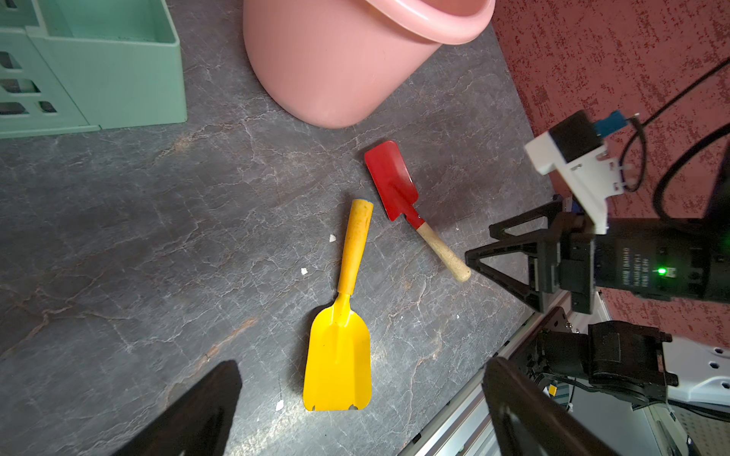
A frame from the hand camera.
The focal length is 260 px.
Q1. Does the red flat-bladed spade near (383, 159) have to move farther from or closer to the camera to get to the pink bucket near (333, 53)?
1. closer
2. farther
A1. 1

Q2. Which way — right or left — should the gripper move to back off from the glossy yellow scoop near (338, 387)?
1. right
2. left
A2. 1

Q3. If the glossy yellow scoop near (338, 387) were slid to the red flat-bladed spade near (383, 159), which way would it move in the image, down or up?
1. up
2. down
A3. 1

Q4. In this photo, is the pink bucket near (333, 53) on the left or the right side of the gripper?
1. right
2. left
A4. 2

